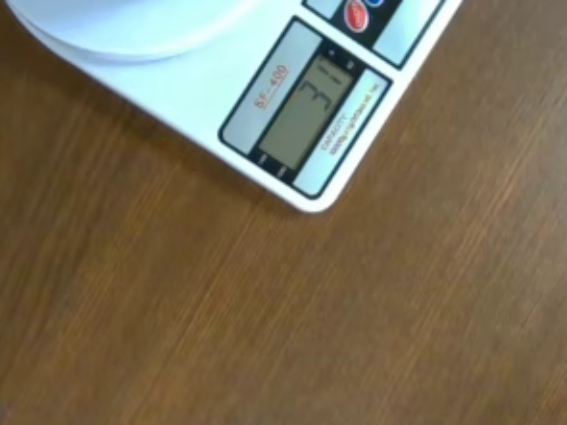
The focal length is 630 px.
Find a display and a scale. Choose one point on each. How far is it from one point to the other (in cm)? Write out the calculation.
Display: pixel (320, 93), depth ≈ 29.1 cm
Scale: pixel (268, 54), depth ≈ 28.9 cm
Difference in the image plane ≈ 3.0 cm
Depth difference = 29.1 - 28.9 = 0.2 cm
Distance = √(difference in the image plane² + depth difference²) = √(3.0² + 0.2²) = 3.0 cm
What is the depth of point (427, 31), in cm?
29.5
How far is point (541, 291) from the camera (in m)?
0.302
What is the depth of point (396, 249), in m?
0.305
